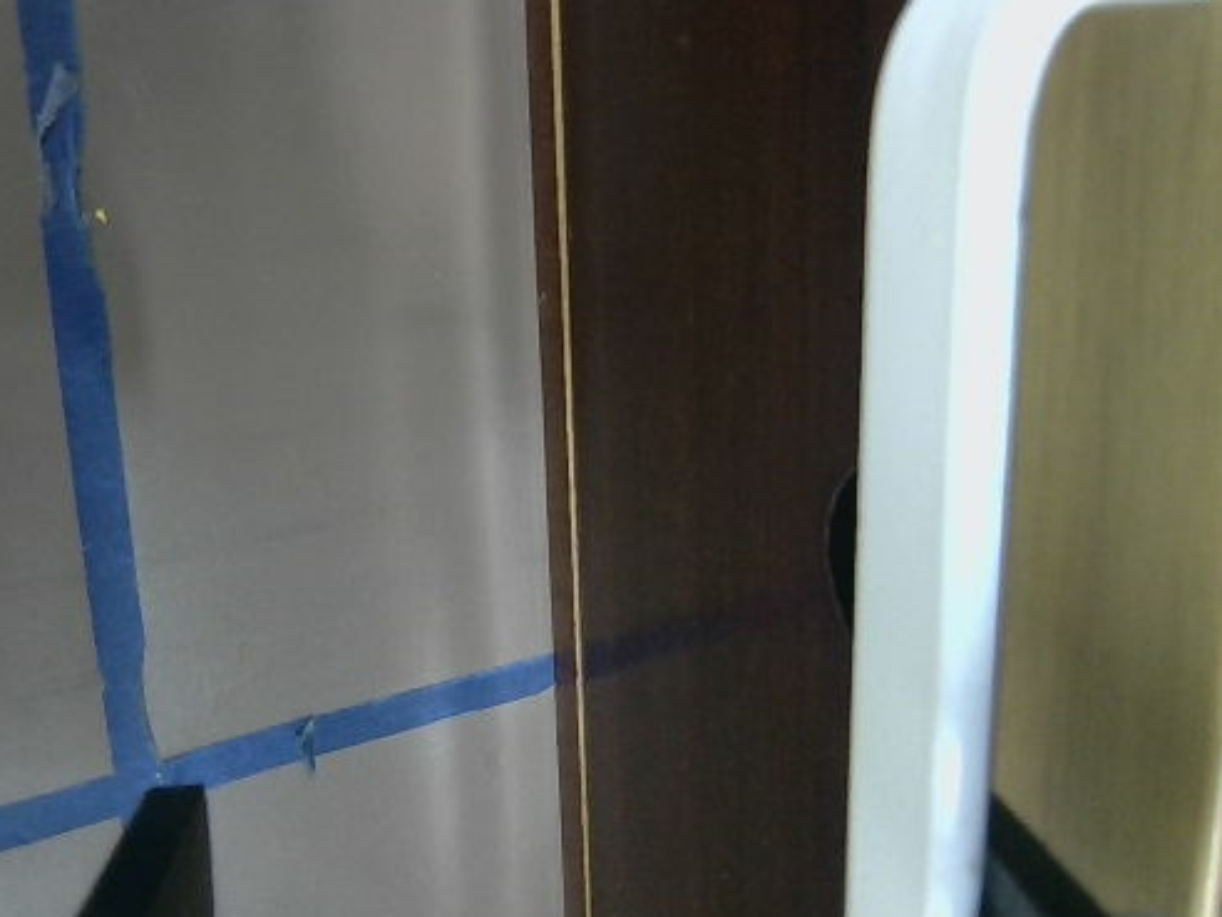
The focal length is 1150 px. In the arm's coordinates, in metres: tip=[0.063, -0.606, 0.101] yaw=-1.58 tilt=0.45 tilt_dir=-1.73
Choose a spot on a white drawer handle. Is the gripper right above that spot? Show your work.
White drawer handle: pixel (930, 436)
Going straight down, the gripper lands at: (308, 575)
Gap right in the image ≈ 0.018 m
Gap up in the image ≈ 0.059 m
Image right, in the arm's axes = (cos(yaw), sin(yaw)) = (cos(-1.58), sin(-1.58)) = (-0.009, -1.000)
Image up, in the arm's axes = (-sin(yaw), cos(yaw)) = (1.000, -0.009)
Move = gap right × image right + gap up × image up = 0.018 × (-0.009, -1.000) + 0.059 × (1.000, -0.009) = (0.059, -0.019) m
Goal = tip + move = (0.063, -0.606) + (0.059, -0.019) = (0.122, -0.625) m
Distance to move = √(0.059² + (-0.019)²) = 0.062 m
Lined up (within 0.02 m)? 0.062 ≥ 0.02, so no
